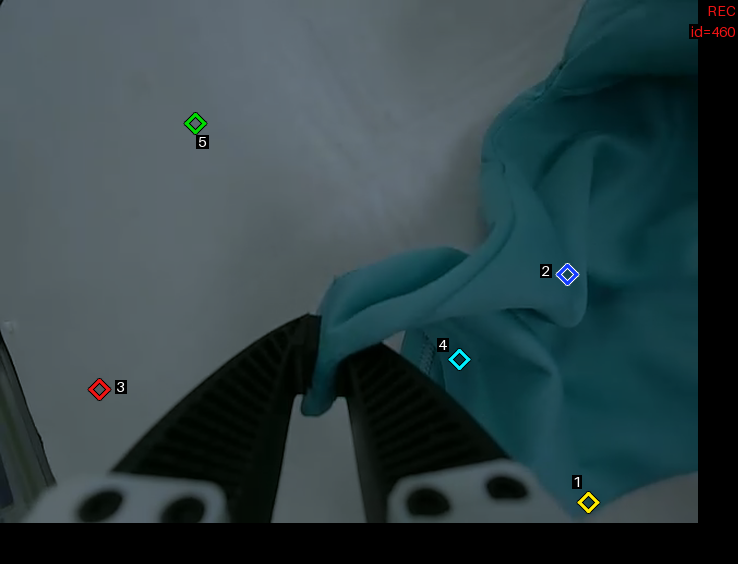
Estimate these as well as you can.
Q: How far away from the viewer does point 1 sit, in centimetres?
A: 19.3 centimetres
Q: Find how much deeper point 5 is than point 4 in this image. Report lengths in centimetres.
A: 10.0 centimetres
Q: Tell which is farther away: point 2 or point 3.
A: Point 3
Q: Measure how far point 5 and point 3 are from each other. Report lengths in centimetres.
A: 22.6 centimetres
